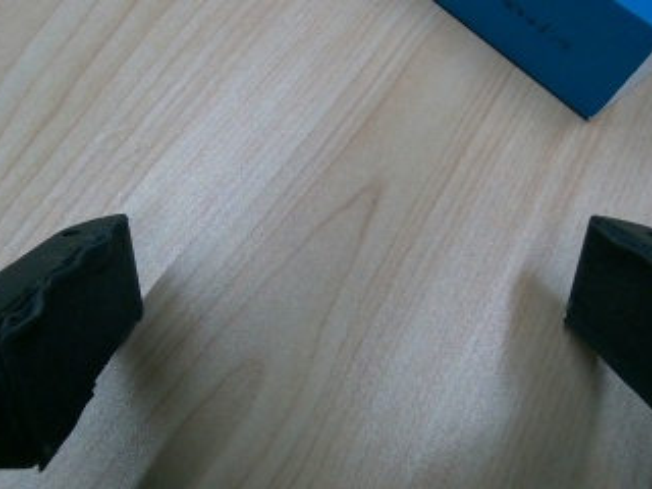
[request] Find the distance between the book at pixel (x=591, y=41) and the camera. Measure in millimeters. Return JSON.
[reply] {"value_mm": 103}
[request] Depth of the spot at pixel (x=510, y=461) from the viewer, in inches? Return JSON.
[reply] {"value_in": 3.4}
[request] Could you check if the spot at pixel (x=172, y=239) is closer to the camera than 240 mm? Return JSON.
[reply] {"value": true}
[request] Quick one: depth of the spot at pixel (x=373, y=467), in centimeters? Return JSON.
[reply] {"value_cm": 8.6}
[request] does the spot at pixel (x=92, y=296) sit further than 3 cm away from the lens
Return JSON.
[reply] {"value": true}
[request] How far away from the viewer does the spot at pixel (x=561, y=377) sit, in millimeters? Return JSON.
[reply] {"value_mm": 91}
